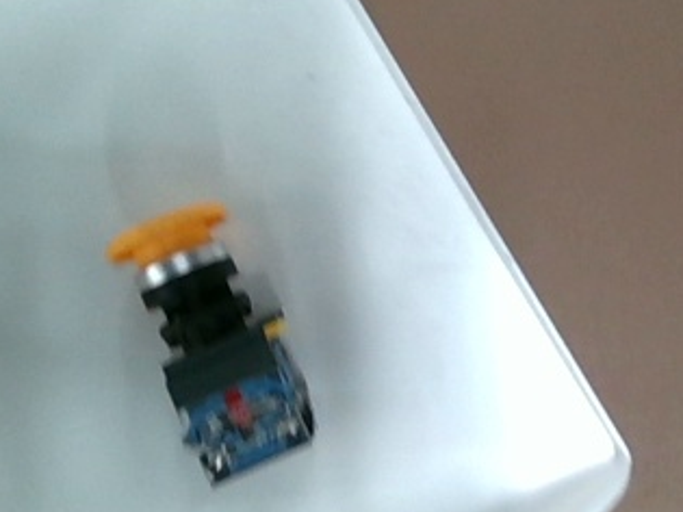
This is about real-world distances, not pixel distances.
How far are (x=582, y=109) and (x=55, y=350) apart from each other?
0.330 metres

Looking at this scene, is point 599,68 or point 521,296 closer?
point 521,296

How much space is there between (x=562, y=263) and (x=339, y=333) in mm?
238

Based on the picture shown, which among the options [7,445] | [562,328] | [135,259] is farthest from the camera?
[562,328]

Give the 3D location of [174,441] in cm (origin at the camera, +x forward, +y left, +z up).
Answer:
(28.8, 5.5, -6.2)

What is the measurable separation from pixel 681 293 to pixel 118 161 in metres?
0.332

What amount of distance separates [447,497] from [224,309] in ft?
0.318

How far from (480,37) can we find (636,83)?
0.098 m

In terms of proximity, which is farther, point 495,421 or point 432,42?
point 432,42

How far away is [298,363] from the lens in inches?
11.29

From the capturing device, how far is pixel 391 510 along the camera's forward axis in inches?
11.00

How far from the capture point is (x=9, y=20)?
30.7 cm

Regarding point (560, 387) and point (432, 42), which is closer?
point (560, 387)

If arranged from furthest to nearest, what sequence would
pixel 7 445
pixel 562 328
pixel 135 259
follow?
pixel 562 328 > pixel 7 445 > pixel 135 259

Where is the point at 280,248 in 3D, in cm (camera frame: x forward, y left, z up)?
(29.2, 2.0, 0.2)

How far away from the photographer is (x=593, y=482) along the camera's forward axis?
10.66 inches

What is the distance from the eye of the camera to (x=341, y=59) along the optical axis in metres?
0.297

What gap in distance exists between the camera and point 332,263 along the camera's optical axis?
29.0cm

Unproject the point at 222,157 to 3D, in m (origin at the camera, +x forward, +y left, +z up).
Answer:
(0.297, 0.039, 0.033)

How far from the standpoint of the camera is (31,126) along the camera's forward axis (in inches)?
11.95

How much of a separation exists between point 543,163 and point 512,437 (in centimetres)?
24.9

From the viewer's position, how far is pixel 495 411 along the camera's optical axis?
280 millimetres

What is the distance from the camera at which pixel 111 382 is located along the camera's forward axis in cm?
29.3
